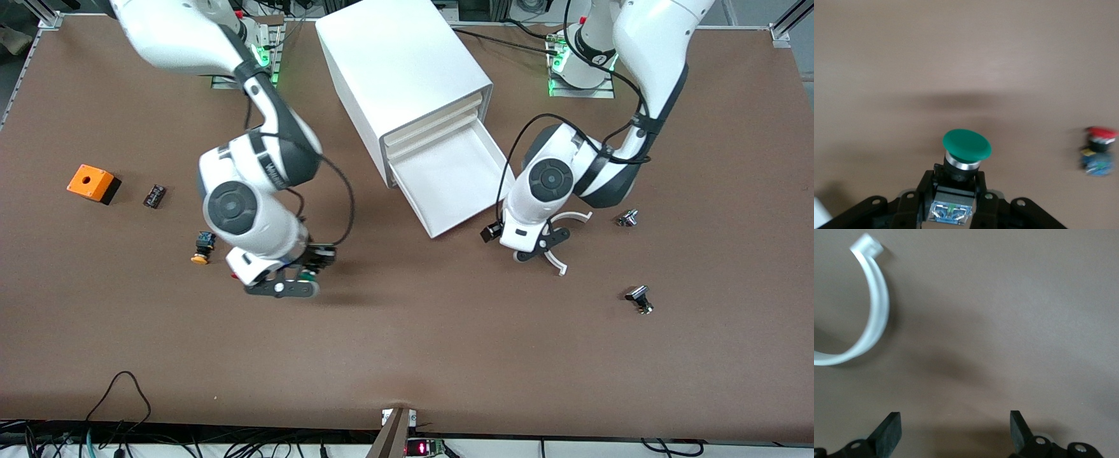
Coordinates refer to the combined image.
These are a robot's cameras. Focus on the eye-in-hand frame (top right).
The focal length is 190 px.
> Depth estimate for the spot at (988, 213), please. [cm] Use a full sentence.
Along the camera's viewing axis, the spot at (988, 213) is 9.8 centimeters out.
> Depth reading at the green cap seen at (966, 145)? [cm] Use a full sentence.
The picture puts the green cap seen at (966, 145) at a depth of 13.7 centimeters.
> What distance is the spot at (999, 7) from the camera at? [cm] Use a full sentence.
The spot at (999, 7) is at a depth of 29.3 centimeters.
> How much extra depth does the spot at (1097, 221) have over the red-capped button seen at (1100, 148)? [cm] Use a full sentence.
The front-to-back separation from the red-capped button seen at (1100, 148) back to the spot at (1097, 221) is 4.8 centimeters.
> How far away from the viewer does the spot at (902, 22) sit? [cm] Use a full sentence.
The spot at (902, 22) appears at a camera distance of 30.7 centimeters.
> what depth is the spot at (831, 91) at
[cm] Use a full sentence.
In this image, the depth of the spot at (831, 91) is roughly 33.7 centimeters.
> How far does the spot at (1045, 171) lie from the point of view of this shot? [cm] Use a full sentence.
The camera is separated from the spot at (1045, 171) by 33.8 centimeters.
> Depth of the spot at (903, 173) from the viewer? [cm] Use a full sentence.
Seen from the camera, the spot at (903, 173) lies at a depth of 35.7 centimeters.
